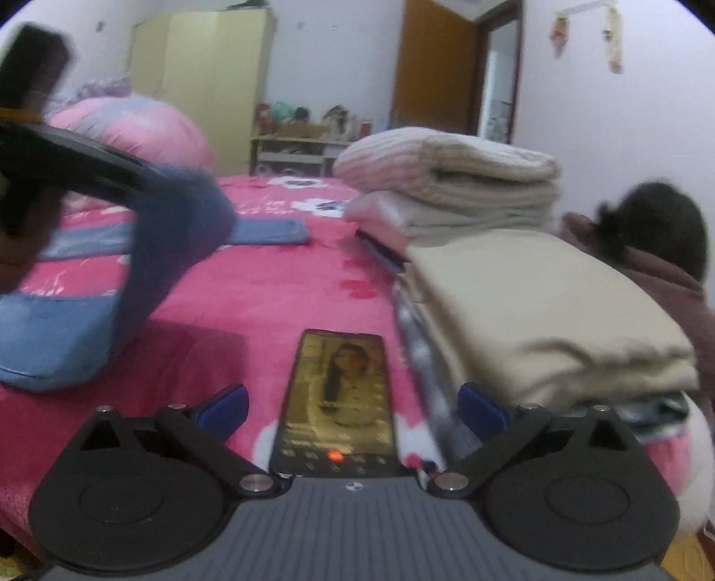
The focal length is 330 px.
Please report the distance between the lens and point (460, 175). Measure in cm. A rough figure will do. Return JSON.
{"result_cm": 32}
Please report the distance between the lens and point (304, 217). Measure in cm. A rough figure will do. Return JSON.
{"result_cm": 70}
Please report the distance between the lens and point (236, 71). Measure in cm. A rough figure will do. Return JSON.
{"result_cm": 172}
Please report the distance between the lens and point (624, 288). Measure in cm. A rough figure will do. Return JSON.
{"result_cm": 22}
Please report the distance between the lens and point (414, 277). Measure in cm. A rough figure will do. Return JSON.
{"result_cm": 31}
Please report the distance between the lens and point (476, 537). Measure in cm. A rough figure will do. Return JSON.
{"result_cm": 4}
